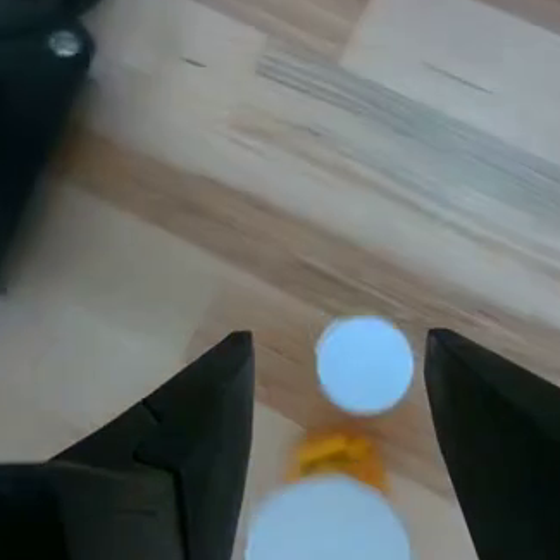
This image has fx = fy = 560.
**Question:** Edge to edge, how wide is the white cap at pixel <364, 354>, in mm? No need to be exact.
**Answer:** 26 mm

